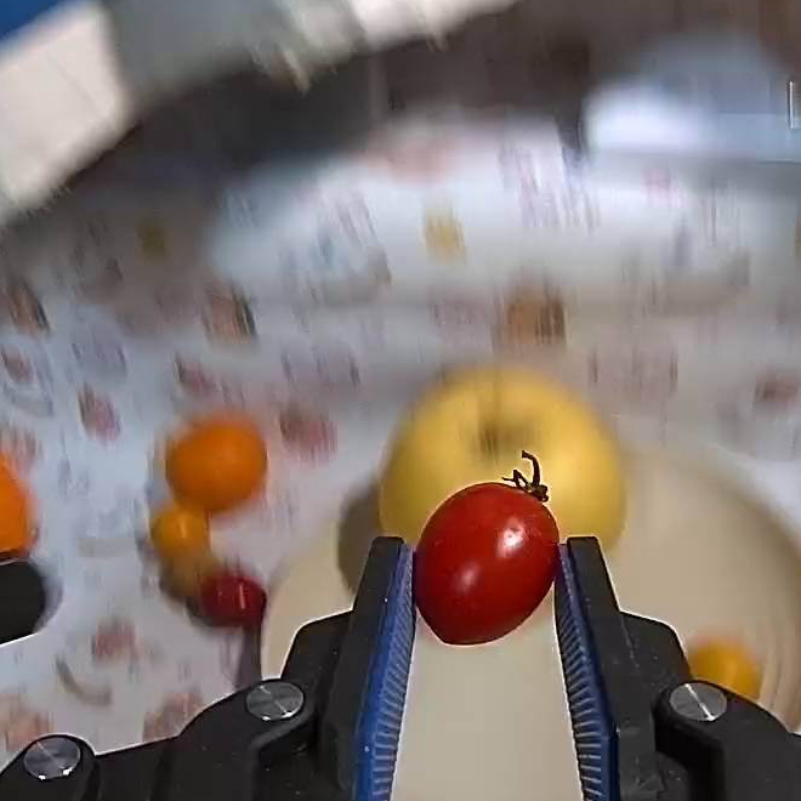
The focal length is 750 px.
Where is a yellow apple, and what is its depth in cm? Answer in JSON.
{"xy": [473, 426], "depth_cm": 25.4}
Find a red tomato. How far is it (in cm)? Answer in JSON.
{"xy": [487, 552], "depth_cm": 11.5}
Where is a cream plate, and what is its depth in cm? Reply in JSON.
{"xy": [487, 771], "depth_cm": 21.5}
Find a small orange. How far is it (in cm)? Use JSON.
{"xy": [217, 465], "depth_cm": 32.2}
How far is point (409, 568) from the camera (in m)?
0.114
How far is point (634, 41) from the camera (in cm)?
33.0
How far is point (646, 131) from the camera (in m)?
0.243
